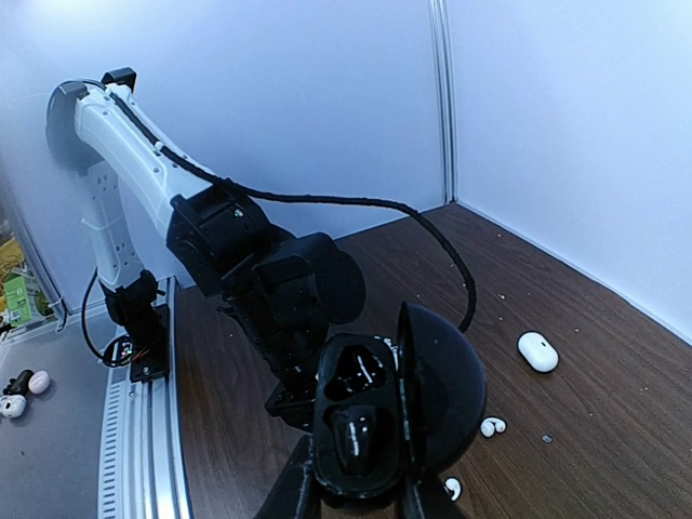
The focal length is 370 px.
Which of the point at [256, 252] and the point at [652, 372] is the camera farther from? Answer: the point at [652, 372]
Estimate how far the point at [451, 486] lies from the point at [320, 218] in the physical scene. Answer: 62.9 centimeters
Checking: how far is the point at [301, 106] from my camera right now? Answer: 71.9 centimeters
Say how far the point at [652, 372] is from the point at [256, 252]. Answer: 52.8 centimeters
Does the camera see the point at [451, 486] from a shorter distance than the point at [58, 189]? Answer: yep
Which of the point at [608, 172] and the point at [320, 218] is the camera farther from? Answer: the point at [320, 218]
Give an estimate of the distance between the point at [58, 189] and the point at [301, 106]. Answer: 53.9 centimeters
